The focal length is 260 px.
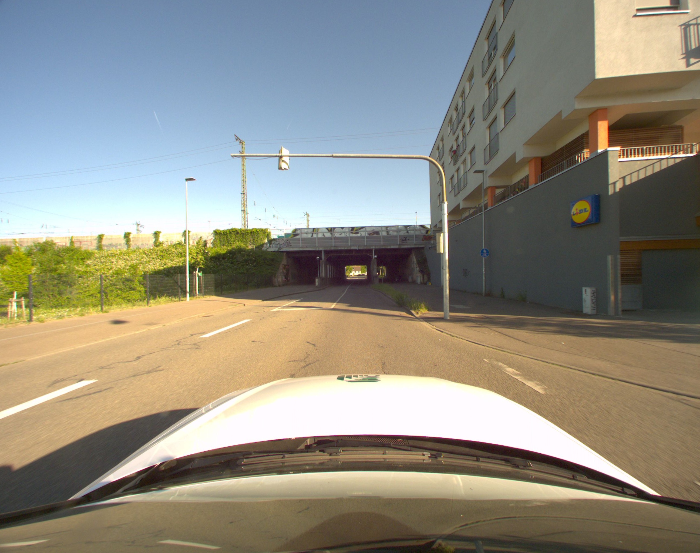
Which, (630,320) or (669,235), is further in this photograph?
(669,235)

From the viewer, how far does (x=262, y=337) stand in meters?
6.76

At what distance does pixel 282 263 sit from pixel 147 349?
33.3 m

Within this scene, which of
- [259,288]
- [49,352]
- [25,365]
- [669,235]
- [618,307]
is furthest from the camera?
[259,288]

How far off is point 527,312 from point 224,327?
10897 mm

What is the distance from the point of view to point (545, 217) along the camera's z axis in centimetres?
1184

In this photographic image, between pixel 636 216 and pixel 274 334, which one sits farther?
pixel 636 216

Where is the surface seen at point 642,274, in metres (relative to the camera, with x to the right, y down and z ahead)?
(10.59, -0.01, 9.66)

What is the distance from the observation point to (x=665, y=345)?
5434mm

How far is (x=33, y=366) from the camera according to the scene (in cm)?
528

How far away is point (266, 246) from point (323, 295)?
75.1 feet

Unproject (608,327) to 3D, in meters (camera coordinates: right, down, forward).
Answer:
(6.88, 1.40, 7.12)

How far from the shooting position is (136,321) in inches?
398

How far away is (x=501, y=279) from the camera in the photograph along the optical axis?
619 inches

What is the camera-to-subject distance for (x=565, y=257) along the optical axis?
10759mm

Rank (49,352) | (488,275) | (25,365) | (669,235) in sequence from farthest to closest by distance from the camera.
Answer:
(488,275), (669,235), (49,352), (25,365)

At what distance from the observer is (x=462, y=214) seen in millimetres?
21942

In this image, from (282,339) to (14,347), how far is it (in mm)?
6738

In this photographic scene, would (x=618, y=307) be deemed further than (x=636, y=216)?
No

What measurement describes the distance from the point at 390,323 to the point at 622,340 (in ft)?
18.4

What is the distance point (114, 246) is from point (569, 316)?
57702 mm

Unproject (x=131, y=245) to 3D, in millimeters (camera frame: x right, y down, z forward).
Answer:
(-36261, -4691, 42495)

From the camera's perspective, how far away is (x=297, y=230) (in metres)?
40.7
